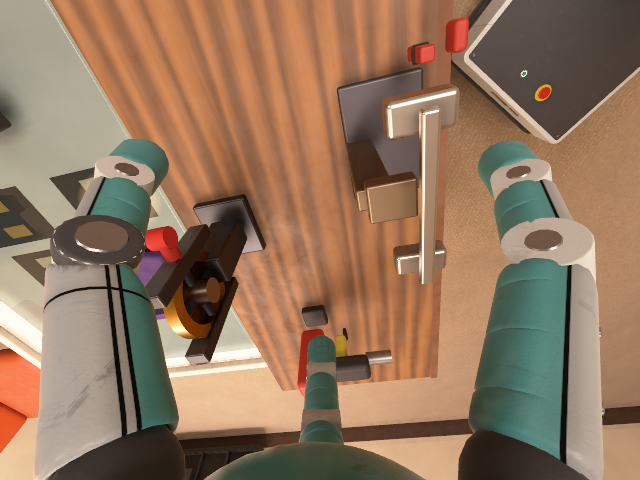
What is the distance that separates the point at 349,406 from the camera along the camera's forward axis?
2670mm

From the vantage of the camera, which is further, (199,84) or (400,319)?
(400,319)

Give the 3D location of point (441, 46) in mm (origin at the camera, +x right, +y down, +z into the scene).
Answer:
(163, -259, 368)

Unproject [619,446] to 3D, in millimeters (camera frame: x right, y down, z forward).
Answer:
(2607, 1798, 2389)

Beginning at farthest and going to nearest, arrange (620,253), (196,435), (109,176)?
(196,435), (620,253), (109,176)

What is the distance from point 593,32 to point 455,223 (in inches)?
33.15

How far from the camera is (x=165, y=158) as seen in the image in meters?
0.110

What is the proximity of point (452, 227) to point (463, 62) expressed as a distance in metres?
0.832

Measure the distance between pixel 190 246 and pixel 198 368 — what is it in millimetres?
1193

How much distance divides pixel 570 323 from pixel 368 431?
3487 millimetres

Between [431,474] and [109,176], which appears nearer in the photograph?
[109,176]

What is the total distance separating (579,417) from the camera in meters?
0.042

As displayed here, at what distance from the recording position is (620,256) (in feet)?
5.132

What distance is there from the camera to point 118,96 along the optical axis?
1.342 ft

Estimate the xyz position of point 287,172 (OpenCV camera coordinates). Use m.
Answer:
(-0.056, -0.116, 0.473)

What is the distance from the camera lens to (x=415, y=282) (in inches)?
24.28

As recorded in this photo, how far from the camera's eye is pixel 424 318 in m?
0.687

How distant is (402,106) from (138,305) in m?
0.215

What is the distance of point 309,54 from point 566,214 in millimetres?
400

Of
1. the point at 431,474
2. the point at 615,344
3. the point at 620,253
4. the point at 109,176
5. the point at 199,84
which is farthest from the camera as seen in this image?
the point at 431,474

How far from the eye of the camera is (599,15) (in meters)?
0.767

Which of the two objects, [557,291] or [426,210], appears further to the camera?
[426,210]

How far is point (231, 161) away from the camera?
0.463 metres
